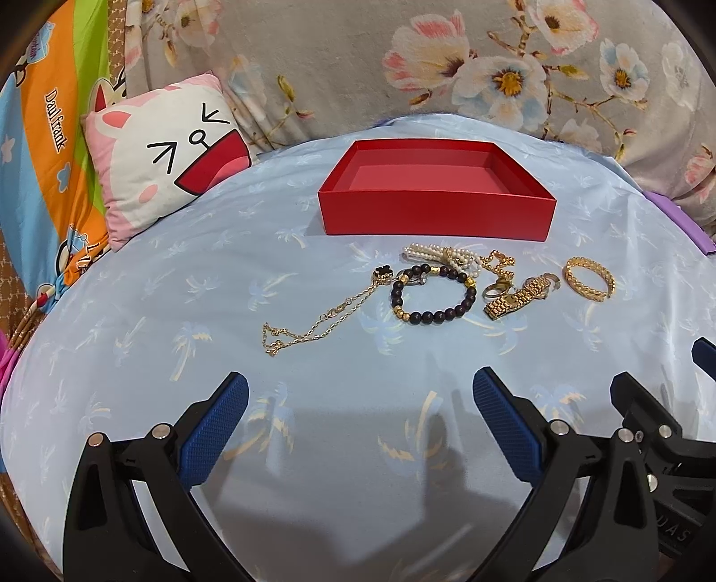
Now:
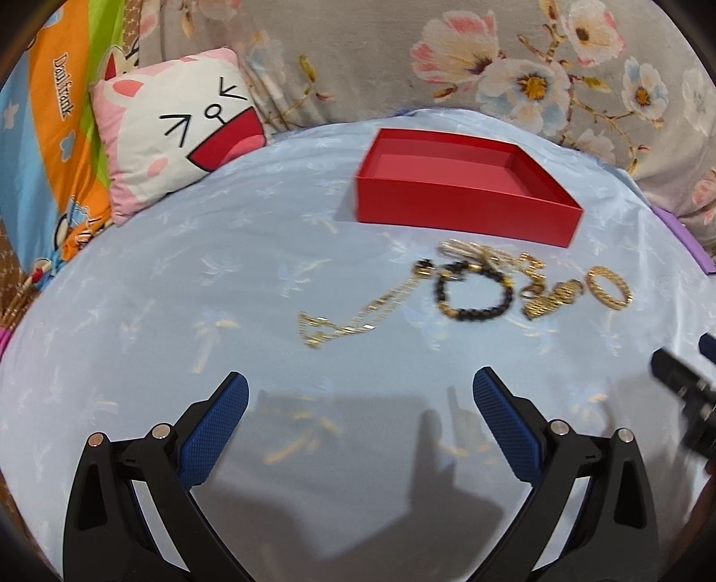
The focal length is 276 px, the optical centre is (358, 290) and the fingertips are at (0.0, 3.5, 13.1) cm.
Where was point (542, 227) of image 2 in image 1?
[515, 222]
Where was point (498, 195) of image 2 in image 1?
[467, 195]
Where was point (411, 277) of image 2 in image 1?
[371, 284]
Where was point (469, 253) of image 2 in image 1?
[431, 256]
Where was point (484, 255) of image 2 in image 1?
[447, 257]
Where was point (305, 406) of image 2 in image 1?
[262, 409]
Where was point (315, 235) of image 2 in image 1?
[286, 250]
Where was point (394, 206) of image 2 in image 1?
[359, 217]
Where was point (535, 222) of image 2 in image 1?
[508, 218]
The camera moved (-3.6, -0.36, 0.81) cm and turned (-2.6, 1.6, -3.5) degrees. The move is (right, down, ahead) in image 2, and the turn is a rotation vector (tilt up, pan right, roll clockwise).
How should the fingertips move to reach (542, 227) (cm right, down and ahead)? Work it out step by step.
Same point in image 1: (515, 222)
Lens distortion: too large to triangulate
Depth by eye ≈ 22.9 cm
Right of the camera ≈ 18.7 cm
Down from the camera ≈ -6.4 cm
Offset = (right, down, depth) - fingertips = (18.7, -6.4, 22.9) - (0.0, 3.5, 13.1) = (18.7, -9.9, 9.8) cm
Is that point where the fingertips would close? no
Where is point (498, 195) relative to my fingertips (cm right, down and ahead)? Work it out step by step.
Same point in image 1: (467, 195)
Lens distortion: too large to triangulate
Depth by eye ≈ 22.1 cm
Right of the camera ≈ 13.0 cm
Down from the camera ≈ -8.8 cm
Offset = (right, down, depth) - fingertips = (13.0, -8.8, 22.1) - (0.0, 3.5, 13.1) = (13.0, -12.3, 9.0) cm
Is that point where the fingertips would close? no
